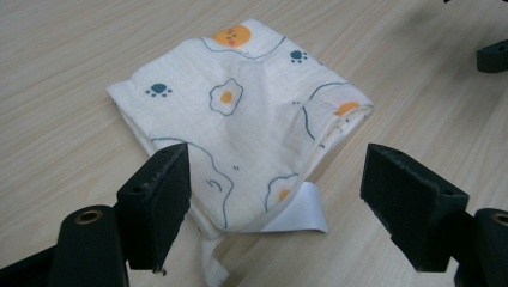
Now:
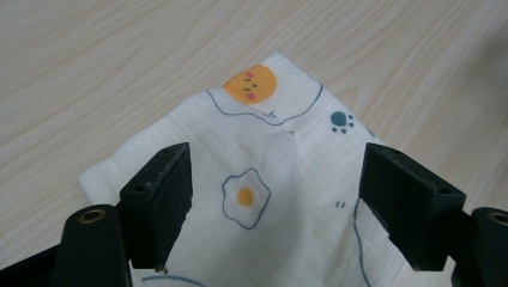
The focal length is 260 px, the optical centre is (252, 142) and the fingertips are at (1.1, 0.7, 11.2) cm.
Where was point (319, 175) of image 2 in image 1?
[280, 86]
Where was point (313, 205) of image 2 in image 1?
[276, 103]
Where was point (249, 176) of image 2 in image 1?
[229, 83]
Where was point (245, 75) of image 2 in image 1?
[227, 30]
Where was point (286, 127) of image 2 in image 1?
[258, 60]
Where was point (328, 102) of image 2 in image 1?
[289, 45]
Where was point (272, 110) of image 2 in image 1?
[248, 51]
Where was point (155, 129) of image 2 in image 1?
[161, 59]
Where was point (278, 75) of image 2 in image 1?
[252, 30]
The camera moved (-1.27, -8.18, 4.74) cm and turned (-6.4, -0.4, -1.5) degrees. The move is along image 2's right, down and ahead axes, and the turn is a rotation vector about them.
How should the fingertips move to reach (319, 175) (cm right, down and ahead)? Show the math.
Same point in image 1: (280, 86)
Lens distortion: small
Corrected for the turn = (280, 86) rotated by (6.4, 0.4, 1.5) degrees = (285, 55)
Parallax in y = 55 − 175 = -120 px
Pixels from centre = 55 − 142 = -87 px
Depth = (focal length × move down − pixels from centre × move ahead) ÷ parallax = (260 × (-8.18) − (-87) × 4.74) ÷ (-120) = (-2126.8 − (-412.38)) ÷ (-120) = -1714.42 ÷ (-120) = 14.3 cm
Right of the camera = (x − centre x) × depth ÷ focal length = (319 − 252) × 14.3 ÷ 260 = 3.7 cm
Down from the camera = (y − centre y) × depth ÷ focal length = (175 − 142) × 14.3 ÷ 260 = 1.8 cm
From the fingertips = (right, down, depth) − fingertips = (3.7, 1.8, 14.3) − (1.1, 0.7, 11.2) = (2.6, 1.1, 3.1) cm
Between the fingers? no
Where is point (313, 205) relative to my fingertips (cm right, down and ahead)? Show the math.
Same point in image 1: (276, 103)
Lens distortion: small
Corrected for the turn = (276, 103) rotated by (6.4, 0.4, 1.5) degrees = (280, 73)
Parallax in y = 73 − 205 = -132 px
Pixels from centre = 73 − 142 = -69 px
Depth = (focal length × move down − pixels from centre × move ahead) ÷ parallax = (260 × (-8.18) − (-69) × 4.74) ÷ (-132) = (-2126.8 − (-327.06)) ÷ (-132) = -1799.74 ÷ (-132) = 13.6 cm
Right of the camera = (x − centre x) × depth ÷ focal length = (313 − 252) × 13.6 ÷ 260 = 3.2 cm
Down from the camera = (y − centre y) × depth ÷ focal length = (205 − 142) × 13.6 ÷ 260 = 3.3 cm
From the fingertips = (right, down, depth) − fingertips = (3.2, 3.3, 13.6) − (1.1, 0.7, 11.2) = (2.1, 2.6, 2.4) cm
Between the fingers? no
